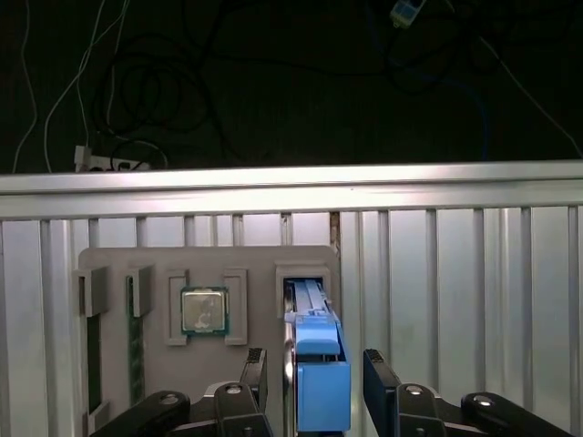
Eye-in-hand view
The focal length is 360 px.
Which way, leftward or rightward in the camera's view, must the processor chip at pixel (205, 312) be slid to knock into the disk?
rightward
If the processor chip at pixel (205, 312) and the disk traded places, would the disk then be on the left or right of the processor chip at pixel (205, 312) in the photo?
left
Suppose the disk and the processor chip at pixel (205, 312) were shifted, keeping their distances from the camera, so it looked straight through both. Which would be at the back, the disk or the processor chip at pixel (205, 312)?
the processor chip
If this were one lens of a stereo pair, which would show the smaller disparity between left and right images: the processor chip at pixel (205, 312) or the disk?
the processor chip
